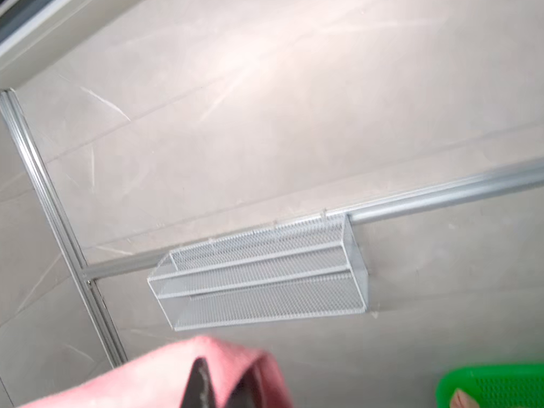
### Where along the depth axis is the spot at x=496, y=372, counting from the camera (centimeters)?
73.5 centimeters.

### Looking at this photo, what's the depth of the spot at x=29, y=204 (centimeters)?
90.0 centimeters.

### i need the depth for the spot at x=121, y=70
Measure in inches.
29.1 inches.

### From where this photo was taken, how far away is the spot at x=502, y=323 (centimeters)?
72.5 centimeters.

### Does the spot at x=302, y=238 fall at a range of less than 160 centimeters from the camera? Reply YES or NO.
YES.

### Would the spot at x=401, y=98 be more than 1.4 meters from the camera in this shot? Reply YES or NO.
NO.

